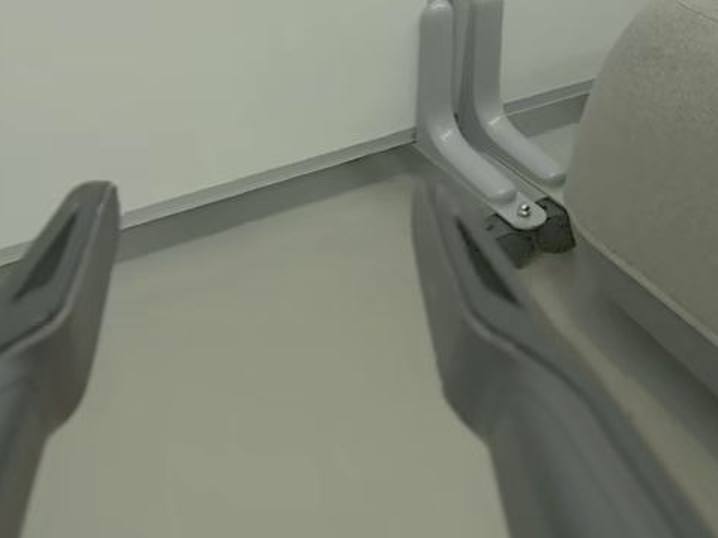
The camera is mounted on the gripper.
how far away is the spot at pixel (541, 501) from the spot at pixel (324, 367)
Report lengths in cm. 63.3cm.
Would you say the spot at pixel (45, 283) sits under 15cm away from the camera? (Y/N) Y.
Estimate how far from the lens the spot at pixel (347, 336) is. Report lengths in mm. 731mm.
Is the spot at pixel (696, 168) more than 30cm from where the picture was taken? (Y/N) Y.
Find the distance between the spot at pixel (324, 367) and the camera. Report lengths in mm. 701mm.
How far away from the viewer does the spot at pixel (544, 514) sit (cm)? 7.3cm.
